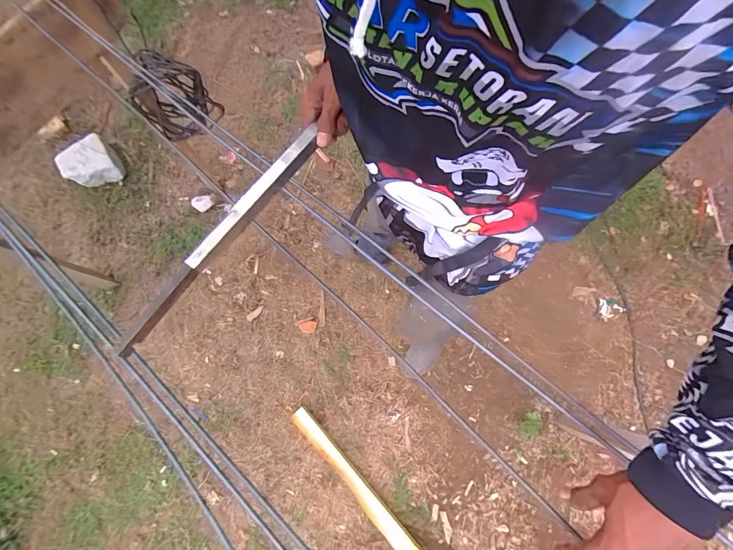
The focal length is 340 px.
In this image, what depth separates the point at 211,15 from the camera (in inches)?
65.86

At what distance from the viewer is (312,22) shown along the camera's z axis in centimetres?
164.7

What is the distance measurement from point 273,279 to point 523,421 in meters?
1.026

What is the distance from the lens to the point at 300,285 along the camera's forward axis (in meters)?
1.339

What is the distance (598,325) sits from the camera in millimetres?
1253

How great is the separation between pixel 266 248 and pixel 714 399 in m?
1.308

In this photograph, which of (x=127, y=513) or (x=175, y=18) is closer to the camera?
(x=127, y=513)

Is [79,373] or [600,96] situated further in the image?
[79,373]

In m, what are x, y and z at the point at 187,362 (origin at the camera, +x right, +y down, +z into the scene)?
(-0.661, 0.324, 1.259)

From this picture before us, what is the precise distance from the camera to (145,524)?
3.623ft

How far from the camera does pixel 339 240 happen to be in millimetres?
1373

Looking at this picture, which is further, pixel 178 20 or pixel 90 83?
pixel 178 20

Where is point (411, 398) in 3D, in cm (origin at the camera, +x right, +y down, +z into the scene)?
(15.8, 43.1, 119.7)

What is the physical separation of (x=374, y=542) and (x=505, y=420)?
1.879ft

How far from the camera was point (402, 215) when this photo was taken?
51.4 cm

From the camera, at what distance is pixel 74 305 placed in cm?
57.3

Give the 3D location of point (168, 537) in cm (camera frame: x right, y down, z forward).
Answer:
(-63.6, 84.2, 109.5)

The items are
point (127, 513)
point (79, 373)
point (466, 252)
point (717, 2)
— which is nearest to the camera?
point (717, 2)

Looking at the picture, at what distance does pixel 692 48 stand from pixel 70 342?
1.694m

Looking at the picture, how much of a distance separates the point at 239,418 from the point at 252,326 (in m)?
0.323

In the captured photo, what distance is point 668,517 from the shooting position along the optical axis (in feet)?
0.978

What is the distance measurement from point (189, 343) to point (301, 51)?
1389 mm

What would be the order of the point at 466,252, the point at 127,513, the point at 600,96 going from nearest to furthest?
the point at 600,96, the point at 466,252, the point at 127,513
